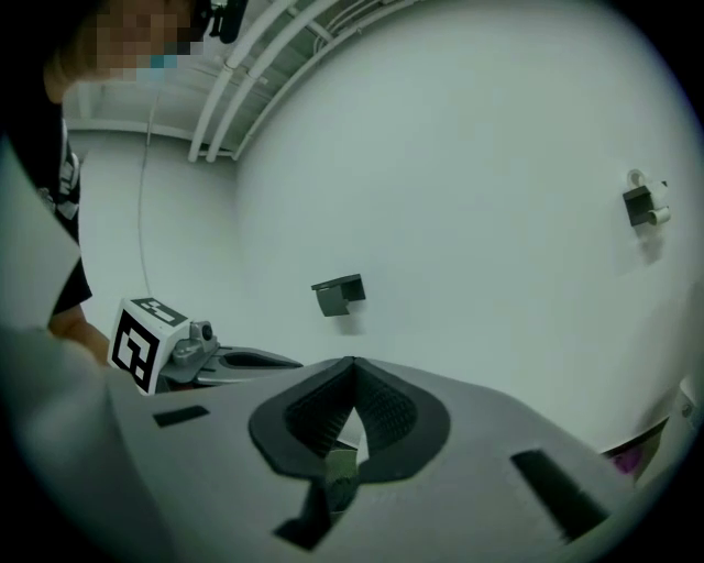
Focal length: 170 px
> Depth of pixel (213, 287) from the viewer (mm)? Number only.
1086
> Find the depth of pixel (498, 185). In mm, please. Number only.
345
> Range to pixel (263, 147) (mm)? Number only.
1014
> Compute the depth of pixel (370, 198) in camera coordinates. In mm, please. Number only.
580
